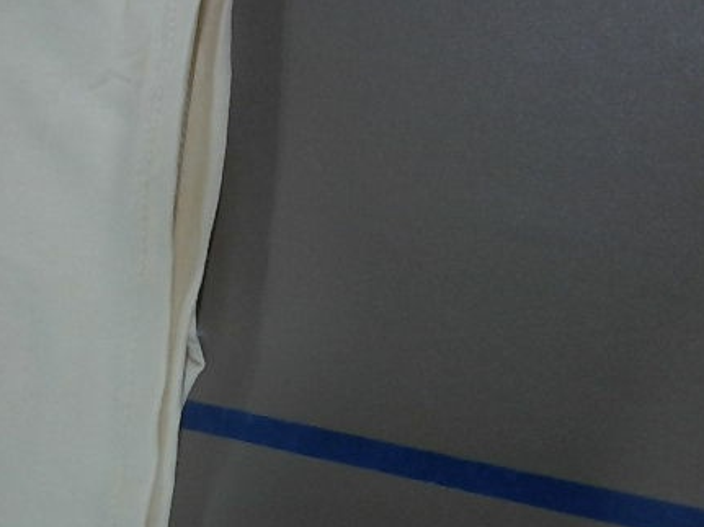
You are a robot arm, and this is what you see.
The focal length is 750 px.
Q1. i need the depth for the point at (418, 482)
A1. Approximately 239 mm.

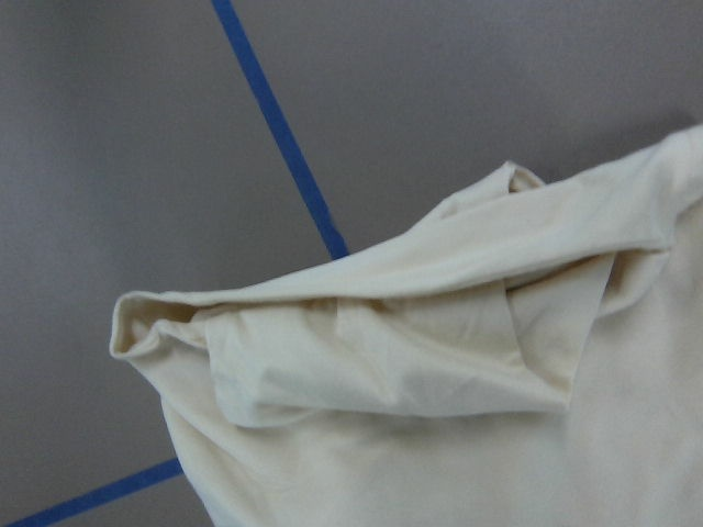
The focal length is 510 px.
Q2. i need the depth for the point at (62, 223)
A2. Approximately 308 mm.

